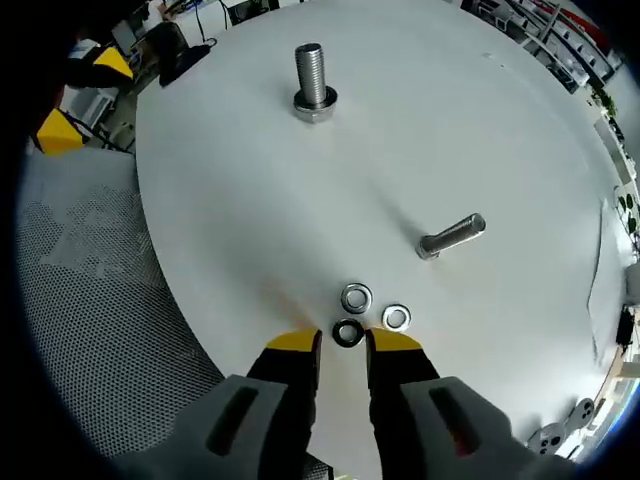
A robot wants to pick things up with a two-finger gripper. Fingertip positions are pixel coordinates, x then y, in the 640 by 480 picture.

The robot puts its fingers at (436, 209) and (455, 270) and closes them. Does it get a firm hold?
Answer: Yes

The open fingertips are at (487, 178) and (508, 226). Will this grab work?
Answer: No

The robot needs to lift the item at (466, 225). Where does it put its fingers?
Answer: [[440, 218], [455, 260]]

